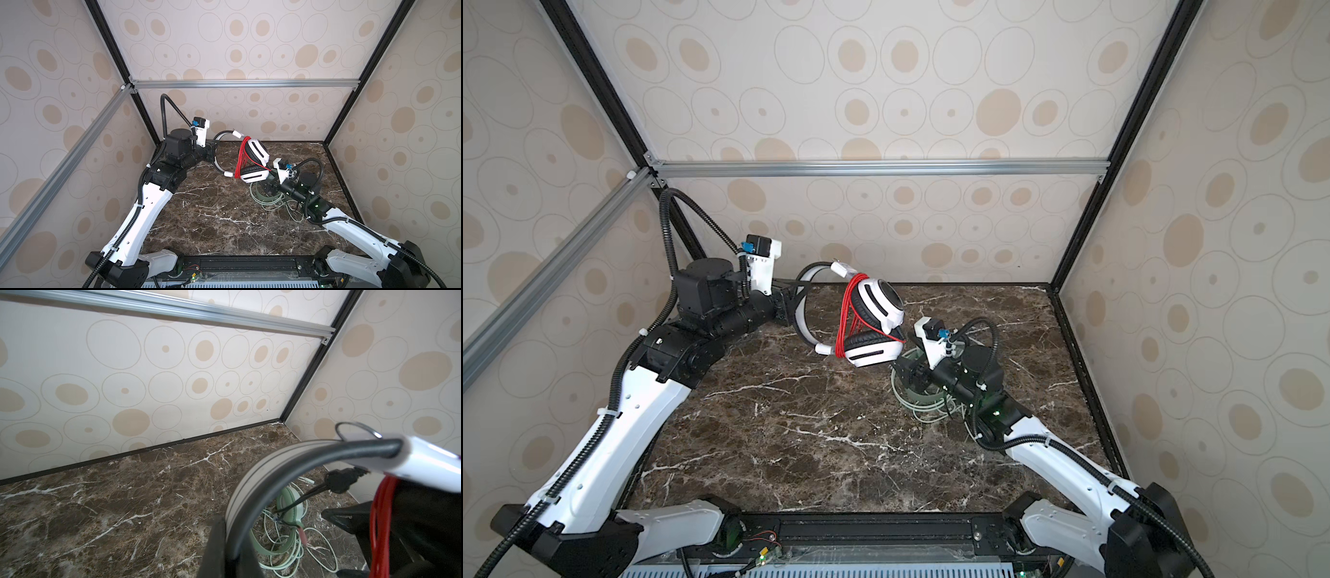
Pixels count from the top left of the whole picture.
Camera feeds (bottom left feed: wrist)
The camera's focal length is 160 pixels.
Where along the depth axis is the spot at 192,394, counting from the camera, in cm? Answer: 56.6
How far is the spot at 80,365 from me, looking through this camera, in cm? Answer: 36.4
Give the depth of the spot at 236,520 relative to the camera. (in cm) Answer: 6.8
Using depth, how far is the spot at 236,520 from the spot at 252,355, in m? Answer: 0.593
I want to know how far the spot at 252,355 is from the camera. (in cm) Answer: 57.6
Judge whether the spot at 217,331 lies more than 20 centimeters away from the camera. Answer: yep
